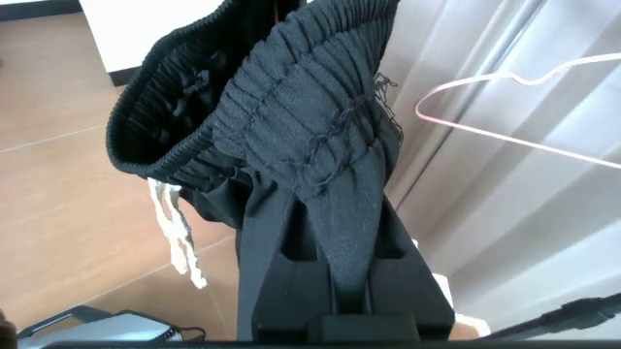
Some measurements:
farther-by the surface at (69, 17) vs the surface at (429, 58) - 38.9 in
camera depth of the surface at (559, 256) - 31.2 in
3D dist the surface at (553, 177) to the surface at (559, 256) - 8.8 in
